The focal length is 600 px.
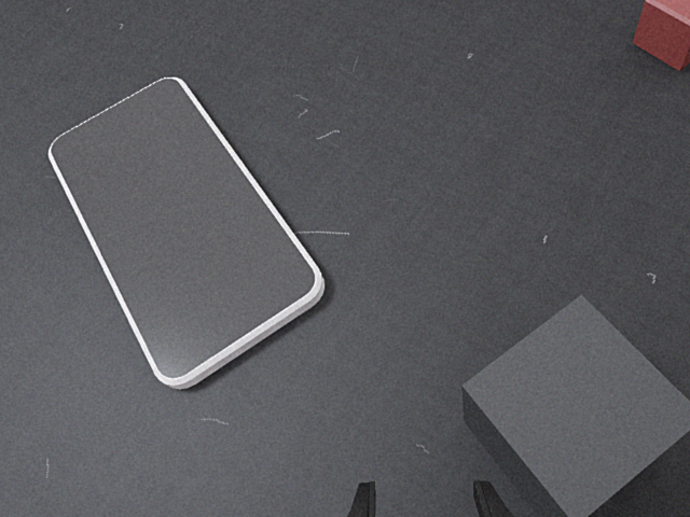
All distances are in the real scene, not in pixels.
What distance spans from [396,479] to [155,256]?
0.13m

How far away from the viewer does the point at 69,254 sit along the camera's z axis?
26.4 cm

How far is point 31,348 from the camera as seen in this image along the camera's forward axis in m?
0.25

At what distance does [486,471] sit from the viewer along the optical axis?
191 mm

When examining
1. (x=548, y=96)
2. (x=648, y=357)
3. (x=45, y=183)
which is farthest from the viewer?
(x=45, y=183)

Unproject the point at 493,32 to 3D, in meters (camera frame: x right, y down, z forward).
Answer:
(0.070, -0.107, 0.281)

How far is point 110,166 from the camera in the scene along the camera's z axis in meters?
0.27

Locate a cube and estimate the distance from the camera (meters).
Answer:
[574,413], 0.153 meters

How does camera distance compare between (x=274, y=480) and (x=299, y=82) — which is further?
(x=299, y=82)

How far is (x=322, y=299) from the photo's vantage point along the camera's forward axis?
9.11 inches

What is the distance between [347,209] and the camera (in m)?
0.25

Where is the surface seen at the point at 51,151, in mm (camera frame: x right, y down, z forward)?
(-134, -49, 284)

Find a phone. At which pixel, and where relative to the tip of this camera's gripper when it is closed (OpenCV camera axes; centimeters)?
(182,232), offset (-8.4, -6.3, 11.2)

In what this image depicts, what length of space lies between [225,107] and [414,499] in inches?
7.66

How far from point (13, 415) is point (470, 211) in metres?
0.19

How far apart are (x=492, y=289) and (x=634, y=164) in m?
0.08

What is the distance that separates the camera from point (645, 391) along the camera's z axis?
15.2 centimetres

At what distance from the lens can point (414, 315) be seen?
0.726 feet
